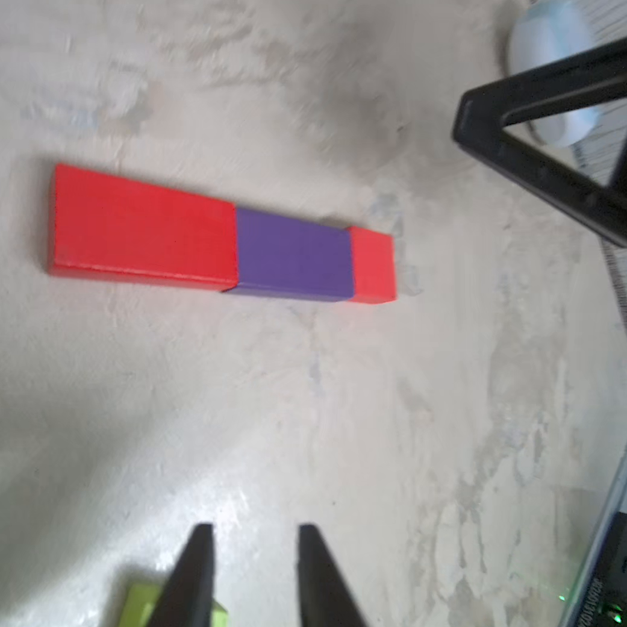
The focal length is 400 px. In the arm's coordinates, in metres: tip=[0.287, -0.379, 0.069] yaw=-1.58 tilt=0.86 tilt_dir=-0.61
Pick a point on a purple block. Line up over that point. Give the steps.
Purple block: pixel (294, 255)
Where the gripper would land: (182, 505)
Offset right in the picture ≈ 0.035 m
Offset up in the picture ≈ 0.084 m
Picture right, in the arm's axes = (cos(yaw), sin(yaw)) = (cos(-1.58), sin(-1.58)) = (-0.009, -1.000)
Picture up, in the arm's axes = (-sin(yaw), cos(yaw)) = (1.000, -0.009)
Move = offset right · picture right + offset up · picture up = 0.035 · (-0.009, -1.000) + 0.084 · (1.000, -0.009) = (0.084, -0.036) m
New position = tip + move = (0.287, -0.379) + (0.084, -0.036) = (0.371, -0.415) m
Distance to move = √(0.084² + (-0.036)²) = 0.091 m
Lined up already (within 0.02 m)? 0.091 ≥ 0.02, so no
